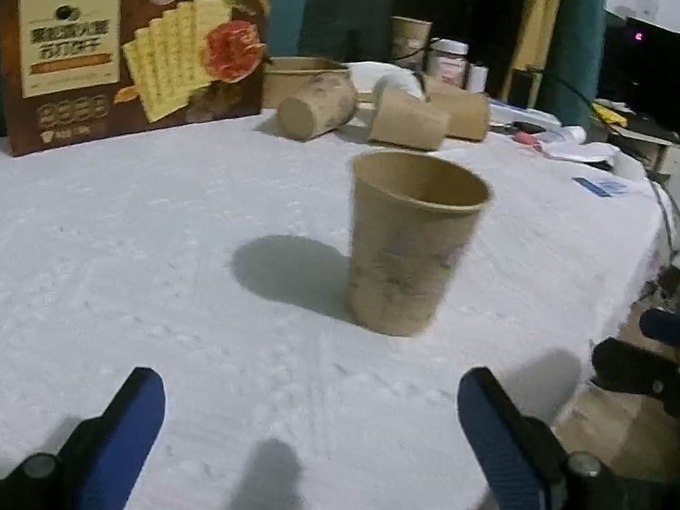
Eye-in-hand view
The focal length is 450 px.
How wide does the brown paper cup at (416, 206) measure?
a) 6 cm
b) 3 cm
a) 6 cm
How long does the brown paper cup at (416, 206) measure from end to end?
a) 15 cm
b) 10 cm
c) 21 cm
b) 10 cm
